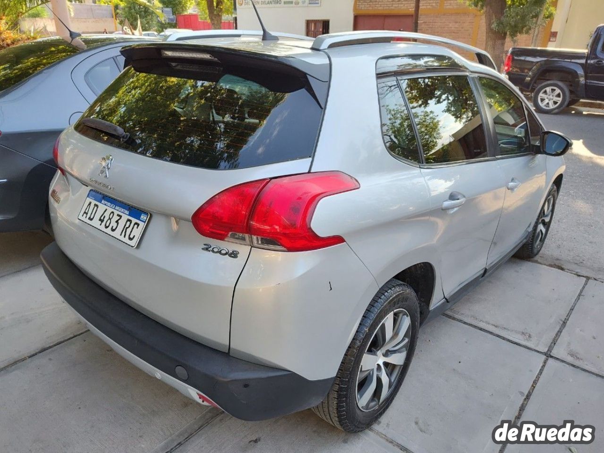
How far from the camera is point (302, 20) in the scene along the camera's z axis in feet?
79.6

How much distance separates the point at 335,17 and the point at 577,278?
22.4m

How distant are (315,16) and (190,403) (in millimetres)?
24433

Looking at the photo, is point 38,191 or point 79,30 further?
point 79,30

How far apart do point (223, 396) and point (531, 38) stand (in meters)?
21.7

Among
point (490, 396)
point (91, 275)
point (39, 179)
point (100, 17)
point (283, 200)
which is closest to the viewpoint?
point (283, 200)

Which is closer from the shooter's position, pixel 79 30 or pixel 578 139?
pixel 578 139

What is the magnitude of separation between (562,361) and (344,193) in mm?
2069

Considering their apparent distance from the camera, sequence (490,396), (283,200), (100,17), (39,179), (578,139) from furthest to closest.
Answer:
(100,17), (578,139), (39,179), (490,396), (283,200)

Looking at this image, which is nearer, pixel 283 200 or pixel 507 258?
pixel 283 200

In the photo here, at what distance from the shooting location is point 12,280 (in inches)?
138

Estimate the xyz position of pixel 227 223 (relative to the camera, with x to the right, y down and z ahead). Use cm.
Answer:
(-26, -1, 165)

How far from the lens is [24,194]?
10.9 ft

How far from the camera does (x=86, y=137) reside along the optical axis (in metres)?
2.24

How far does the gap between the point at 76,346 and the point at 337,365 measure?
5.84ft

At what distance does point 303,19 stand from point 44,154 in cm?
2327

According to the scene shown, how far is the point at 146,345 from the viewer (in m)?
1.84

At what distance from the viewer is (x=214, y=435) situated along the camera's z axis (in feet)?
7.45

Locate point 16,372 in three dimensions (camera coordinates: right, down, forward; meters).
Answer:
(-1.58, 0.81, 2.61)

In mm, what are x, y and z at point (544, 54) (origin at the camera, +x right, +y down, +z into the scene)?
(5820, -4136, 11333)

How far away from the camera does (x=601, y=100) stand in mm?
11106

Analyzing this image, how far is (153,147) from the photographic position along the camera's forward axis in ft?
6.35

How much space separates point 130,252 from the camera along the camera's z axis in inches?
73.8
